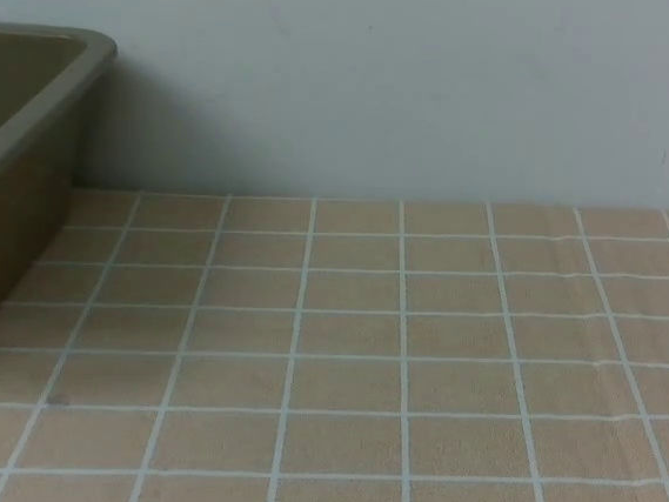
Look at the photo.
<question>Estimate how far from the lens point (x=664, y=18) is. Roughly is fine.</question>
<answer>Approx. 54 centimetres</answer>
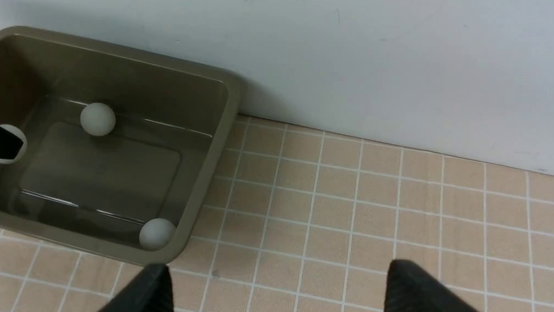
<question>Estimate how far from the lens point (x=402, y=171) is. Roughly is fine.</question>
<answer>Approx. 59 centimetres</answer>
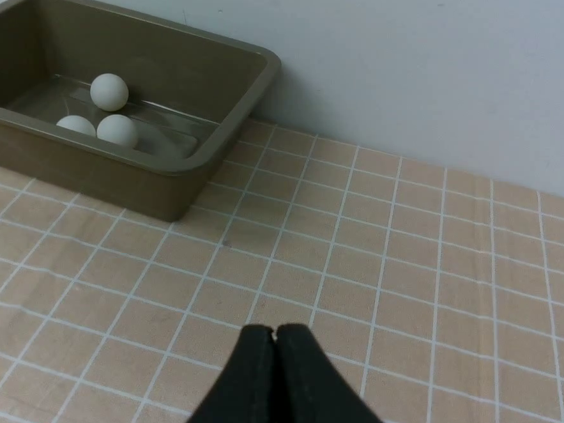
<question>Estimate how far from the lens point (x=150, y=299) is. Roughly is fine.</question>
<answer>Approx. 46 centimetres</answer>
